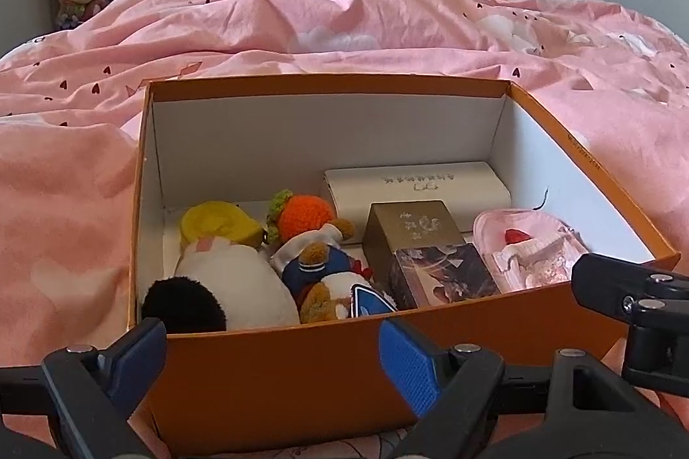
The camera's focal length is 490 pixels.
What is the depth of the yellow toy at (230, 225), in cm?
35.2
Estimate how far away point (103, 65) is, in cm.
58.9
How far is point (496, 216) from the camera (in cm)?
32.2
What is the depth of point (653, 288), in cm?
10.4
